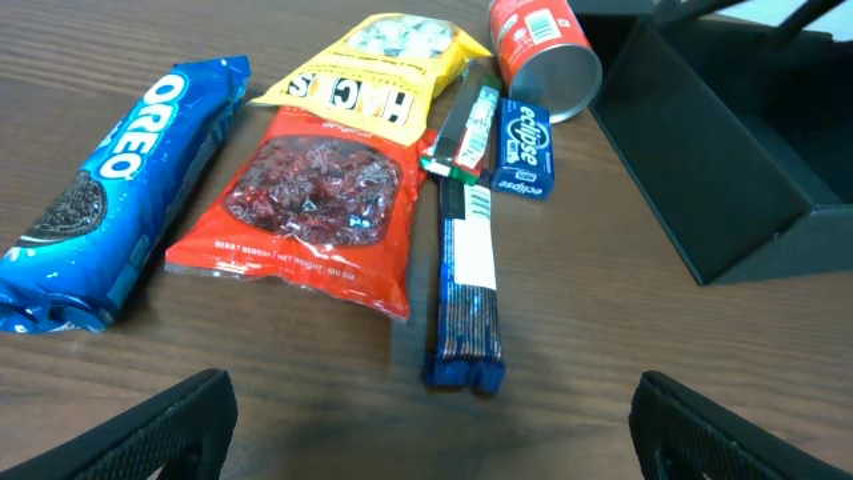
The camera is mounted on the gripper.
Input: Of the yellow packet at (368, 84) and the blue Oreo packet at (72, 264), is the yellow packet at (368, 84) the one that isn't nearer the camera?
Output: yes
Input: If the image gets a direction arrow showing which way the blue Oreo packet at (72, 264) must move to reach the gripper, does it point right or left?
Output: right
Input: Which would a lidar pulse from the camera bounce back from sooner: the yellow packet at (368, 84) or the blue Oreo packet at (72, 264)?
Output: the blue Oreo packet
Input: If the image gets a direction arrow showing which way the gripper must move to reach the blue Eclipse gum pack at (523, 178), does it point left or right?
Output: right
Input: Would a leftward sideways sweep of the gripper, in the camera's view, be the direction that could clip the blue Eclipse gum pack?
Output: no
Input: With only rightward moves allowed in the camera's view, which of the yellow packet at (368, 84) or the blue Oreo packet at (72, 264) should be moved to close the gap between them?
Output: the blue Oreo packet
